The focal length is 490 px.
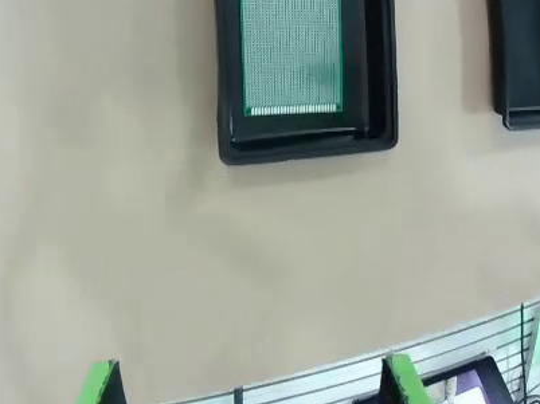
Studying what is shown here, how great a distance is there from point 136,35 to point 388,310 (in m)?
0.328

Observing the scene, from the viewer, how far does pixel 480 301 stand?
47.5 centimetres

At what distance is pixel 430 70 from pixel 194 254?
0.253m

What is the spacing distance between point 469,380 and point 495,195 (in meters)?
0.359

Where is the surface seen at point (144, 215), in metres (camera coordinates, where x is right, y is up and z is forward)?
(-0.096, -0.010, 0.362)

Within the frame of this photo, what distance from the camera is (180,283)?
1.259 ft

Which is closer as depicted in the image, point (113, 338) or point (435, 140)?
point (113, 338)

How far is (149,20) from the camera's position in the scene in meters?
0.326

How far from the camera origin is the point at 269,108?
36.3 cm

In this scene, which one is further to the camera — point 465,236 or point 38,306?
point 465,236

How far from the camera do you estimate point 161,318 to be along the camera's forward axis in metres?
0.387

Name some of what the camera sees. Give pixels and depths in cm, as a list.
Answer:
- flat green BCB (289,38): 35.4 cm

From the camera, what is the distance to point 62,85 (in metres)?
0.321

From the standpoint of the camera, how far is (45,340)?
36.5cm

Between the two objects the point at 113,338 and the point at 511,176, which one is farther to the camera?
the point at 511,176

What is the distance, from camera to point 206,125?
14.05 inches

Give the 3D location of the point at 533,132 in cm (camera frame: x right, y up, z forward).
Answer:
(26.8, 7.3, 43.9)

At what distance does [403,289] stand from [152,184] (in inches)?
9.86
